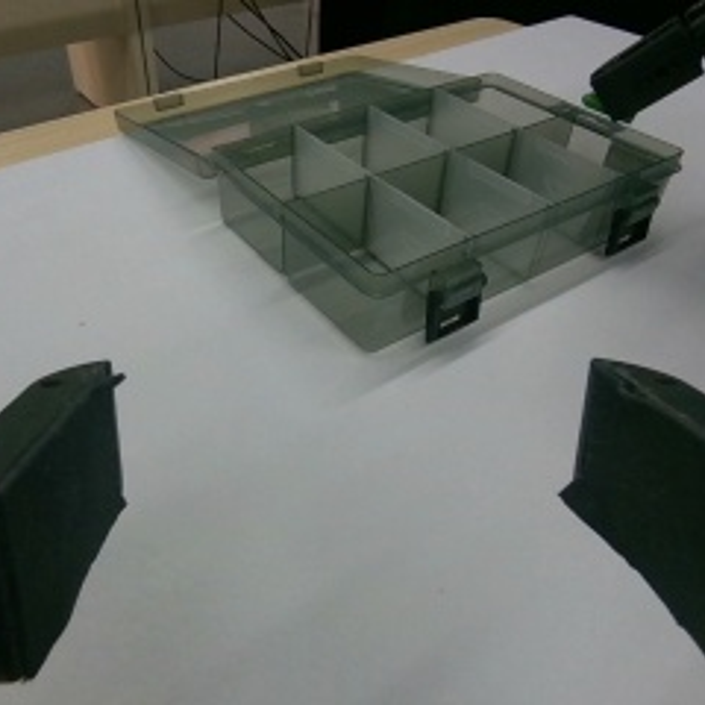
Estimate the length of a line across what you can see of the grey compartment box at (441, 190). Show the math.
Actual size: about 22.2 cm
Endpoints: (227, 225), (680, 153)
Apparent size = sqrt((680 - 227)^2 + (225 - 153)^2) = 459 px
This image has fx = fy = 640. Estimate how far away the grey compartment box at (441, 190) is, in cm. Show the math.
Distance = focal length * actual size / apparent size = 640 * 22.2 / 459 = 31.0 cm
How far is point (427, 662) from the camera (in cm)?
17.4
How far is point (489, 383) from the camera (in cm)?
25.2
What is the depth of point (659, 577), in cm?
8.3
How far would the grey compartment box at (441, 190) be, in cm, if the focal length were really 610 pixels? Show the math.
Distance = focal length * actual size / apparent size = 610 * 22.2 / 459 = 29.5 cm
